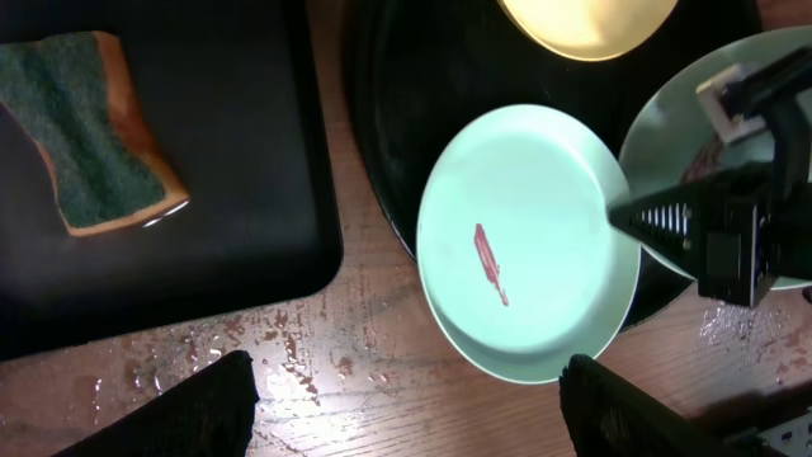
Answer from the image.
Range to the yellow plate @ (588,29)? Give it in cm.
30.3 cm
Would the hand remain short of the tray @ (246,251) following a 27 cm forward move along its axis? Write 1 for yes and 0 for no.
0
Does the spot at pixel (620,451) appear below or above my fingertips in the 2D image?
below
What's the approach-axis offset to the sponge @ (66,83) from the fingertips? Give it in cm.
13.0 cm
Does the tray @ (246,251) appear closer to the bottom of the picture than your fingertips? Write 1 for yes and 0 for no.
0
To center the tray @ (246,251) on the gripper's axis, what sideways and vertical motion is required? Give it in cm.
left 9.8 cm, then down 5.0 cm
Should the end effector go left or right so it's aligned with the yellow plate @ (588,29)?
right
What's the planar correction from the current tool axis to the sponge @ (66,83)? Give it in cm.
left 16.0 cm, then up 5.0 cm
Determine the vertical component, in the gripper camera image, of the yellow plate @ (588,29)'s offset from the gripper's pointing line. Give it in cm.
up 7.2 cm
